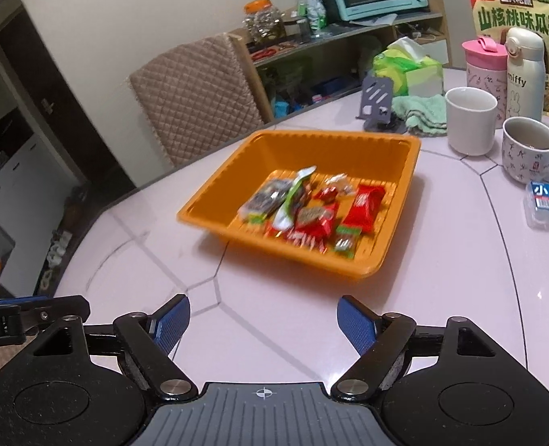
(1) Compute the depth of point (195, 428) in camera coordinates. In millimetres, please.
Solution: 44 mm
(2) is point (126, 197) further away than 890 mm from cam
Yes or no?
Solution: no
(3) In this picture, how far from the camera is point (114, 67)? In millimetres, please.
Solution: 1115 mm
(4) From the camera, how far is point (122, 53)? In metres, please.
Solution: 1.089 m
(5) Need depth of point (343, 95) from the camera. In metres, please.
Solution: 0.661 m
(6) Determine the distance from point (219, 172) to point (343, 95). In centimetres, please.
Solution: 39.6 cm
